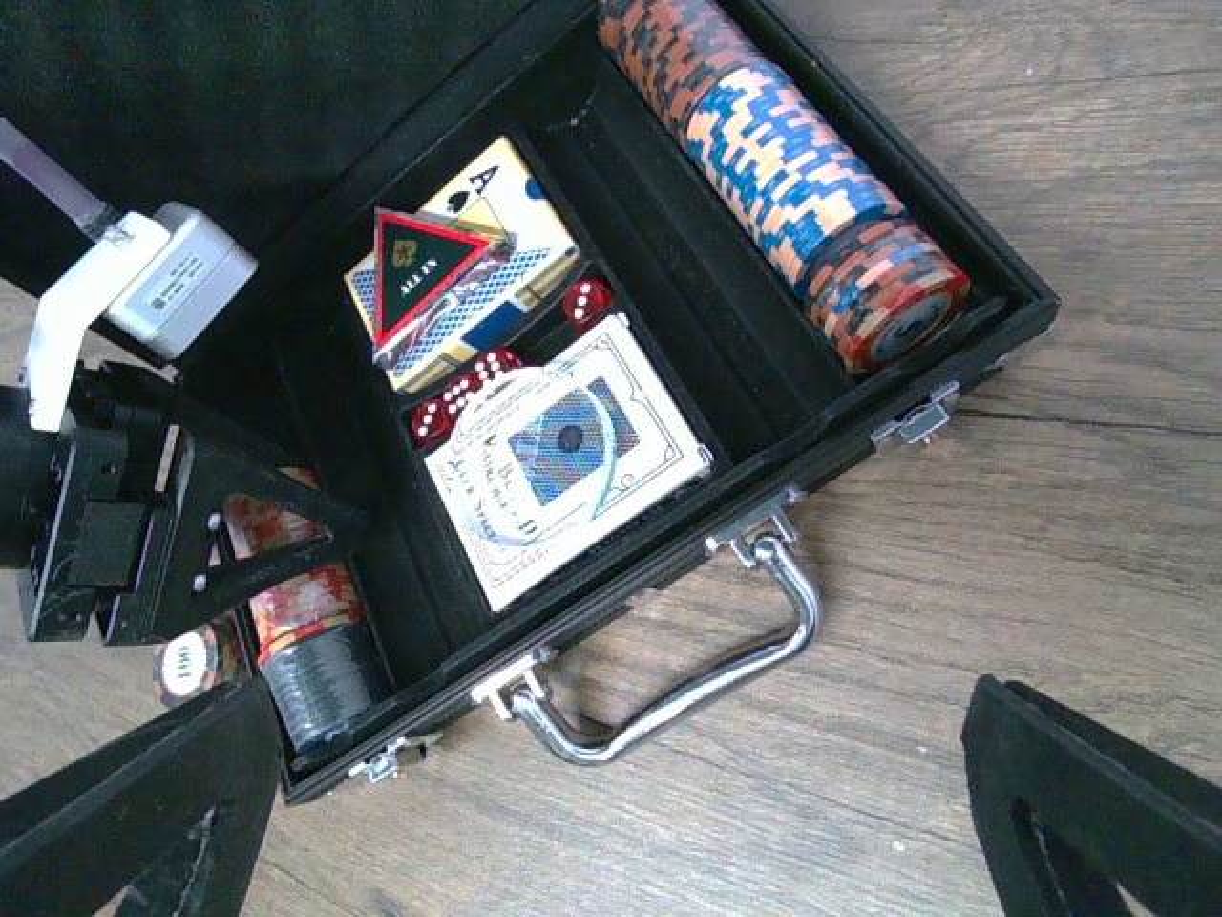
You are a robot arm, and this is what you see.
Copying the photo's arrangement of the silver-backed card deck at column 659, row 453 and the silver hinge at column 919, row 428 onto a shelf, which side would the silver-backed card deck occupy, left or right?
left
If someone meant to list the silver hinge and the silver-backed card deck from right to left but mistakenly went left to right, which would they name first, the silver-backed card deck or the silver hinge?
the silver-backed card deck
